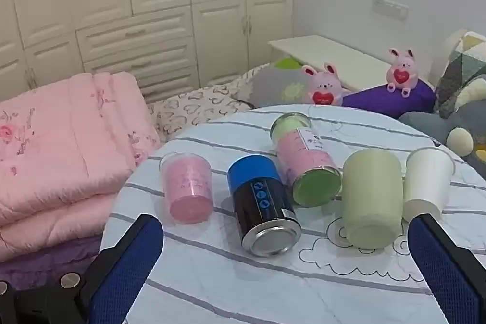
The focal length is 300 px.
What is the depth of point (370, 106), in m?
0.910
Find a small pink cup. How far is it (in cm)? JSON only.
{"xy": [188, 189], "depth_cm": 32.4}
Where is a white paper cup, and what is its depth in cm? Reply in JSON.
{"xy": [427, 183], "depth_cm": 32.4}
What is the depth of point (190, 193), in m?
0.320
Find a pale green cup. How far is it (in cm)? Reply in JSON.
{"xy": [372, 197], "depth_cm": 30.1}
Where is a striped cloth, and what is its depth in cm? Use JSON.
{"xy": [299, 320], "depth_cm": 24.0}
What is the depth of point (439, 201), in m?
0.308
